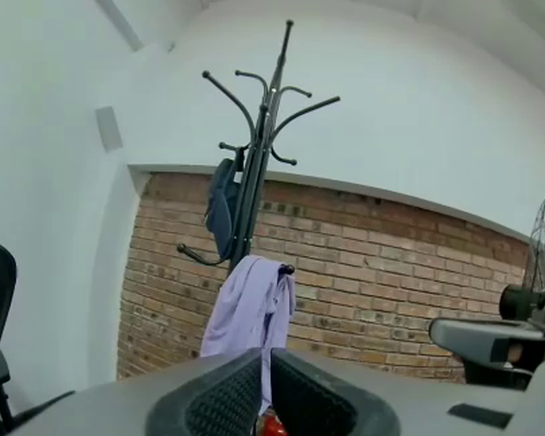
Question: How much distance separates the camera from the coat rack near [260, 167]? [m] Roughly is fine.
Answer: Approximately 0.51 m.

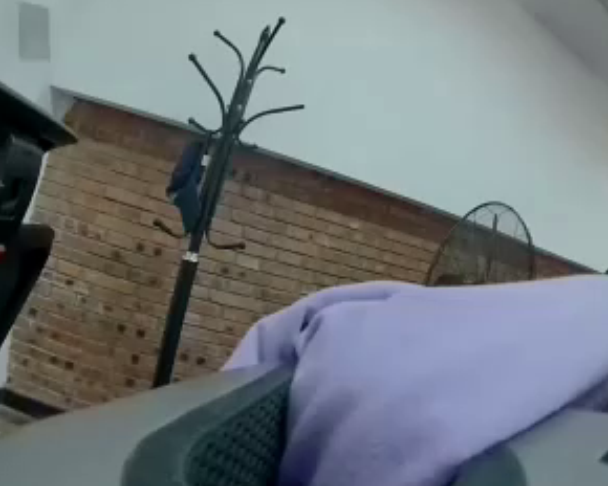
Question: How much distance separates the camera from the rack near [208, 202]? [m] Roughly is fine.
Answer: Approximately 0.87 m.

